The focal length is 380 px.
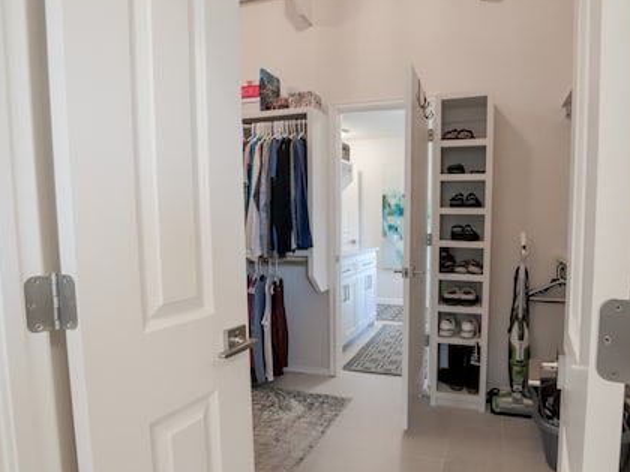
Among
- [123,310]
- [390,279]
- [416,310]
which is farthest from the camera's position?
[390,279]

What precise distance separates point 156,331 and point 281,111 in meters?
2.25

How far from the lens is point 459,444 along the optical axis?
1.92m

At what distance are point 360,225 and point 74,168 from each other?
4.83 m

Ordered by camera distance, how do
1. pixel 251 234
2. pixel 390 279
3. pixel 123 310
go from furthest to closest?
pixel 390 279 → pixel 251 234 → pixel 123 310

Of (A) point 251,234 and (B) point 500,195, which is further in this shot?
(A) point 251,234

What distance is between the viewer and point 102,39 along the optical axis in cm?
76

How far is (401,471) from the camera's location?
1756 mm

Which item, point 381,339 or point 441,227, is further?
point 381,339

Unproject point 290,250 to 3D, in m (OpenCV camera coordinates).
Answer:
(-0.14, 0.11, 2.72)

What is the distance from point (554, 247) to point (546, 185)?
0.41 meters

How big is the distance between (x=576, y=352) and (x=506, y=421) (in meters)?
2.01

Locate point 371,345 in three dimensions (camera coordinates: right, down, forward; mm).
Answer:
(580, 1083, 3595)

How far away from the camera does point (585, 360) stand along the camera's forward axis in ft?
1.43

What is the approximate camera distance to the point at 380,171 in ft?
17.3

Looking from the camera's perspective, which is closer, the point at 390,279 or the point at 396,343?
the point at 396,343

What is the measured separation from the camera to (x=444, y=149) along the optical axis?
8.09 feet

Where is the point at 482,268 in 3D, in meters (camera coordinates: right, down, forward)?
(1.11, 0.22, 2.30)

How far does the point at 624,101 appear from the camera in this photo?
1.21 feet

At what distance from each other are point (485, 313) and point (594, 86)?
6.78 ft

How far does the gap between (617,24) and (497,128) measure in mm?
2197

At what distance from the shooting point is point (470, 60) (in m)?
2.38

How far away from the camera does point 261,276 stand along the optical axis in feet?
9.54
